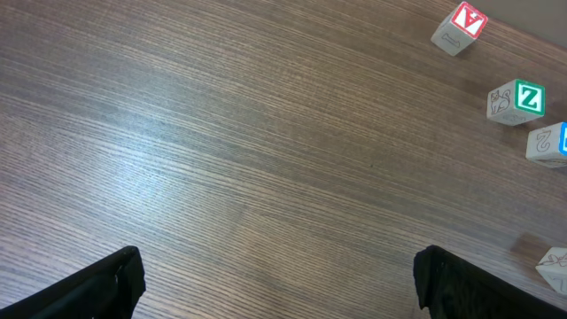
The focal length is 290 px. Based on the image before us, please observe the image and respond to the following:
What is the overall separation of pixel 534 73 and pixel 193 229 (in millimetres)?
373

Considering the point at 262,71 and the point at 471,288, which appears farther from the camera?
the point at 262,71

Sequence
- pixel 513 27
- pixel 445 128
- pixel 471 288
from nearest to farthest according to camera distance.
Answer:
pixel 471 288 < pixel 445 128 < pixel 513 27

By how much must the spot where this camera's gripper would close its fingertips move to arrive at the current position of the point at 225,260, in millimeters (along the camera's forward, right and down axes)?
(131, -46, 45)

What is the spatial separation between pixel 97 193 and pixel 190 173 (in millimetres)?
72

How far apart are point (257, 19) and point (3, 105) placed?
22.3 centimetres

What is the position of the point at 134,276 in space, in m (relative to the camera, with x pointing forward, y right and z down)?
(0.090, -0.048, 0.036)

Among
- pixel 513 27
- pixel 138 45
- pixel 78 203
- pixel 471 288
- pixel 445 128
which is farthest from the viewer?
pixel 513 27

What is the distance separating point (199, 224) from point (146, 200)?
0.152 feet

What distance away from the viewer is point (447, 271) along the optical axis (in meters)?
0.081

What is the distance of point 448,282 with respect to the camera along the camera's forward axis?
0.263 feet

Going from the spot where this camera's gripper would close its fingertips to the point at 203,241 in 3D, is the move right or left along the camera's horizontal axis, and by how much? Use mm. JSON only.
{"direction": "left", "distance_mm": 64}

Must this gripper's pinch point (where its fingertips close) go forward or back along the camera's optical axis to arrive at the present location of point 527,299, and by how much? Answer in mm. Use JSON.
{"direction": "back", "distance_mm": 35}

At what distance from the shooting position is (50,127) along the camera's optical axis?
0.755 ft

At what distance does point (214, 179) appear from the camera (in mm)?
238

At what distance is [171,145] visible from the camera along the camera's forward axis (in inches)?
9.41

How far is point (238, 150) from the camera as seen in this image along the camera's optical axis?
0.804 feet

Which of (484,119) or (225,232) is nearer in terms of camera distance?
(225,232)

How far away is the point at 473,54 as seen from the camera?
0.967 ft

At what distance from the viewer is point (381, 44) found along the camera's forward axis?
28.3 centimetres

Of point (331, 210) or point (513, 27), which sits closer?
point (331, 210)

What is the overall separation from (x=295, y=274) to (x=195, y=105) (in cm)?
16.5

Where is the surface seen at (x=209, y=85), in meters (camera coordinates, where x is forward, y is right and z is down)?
(0.253, -0.067, -0.066)

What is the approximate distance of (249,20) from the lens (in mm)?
271

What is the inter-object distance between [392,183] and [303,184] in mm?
81

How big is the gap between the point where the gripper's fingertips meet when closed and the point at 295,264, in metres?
0.146

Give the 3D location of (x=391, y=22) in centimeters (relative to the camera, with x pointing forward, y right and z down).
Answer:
(29.0, 10.7, -14.0)
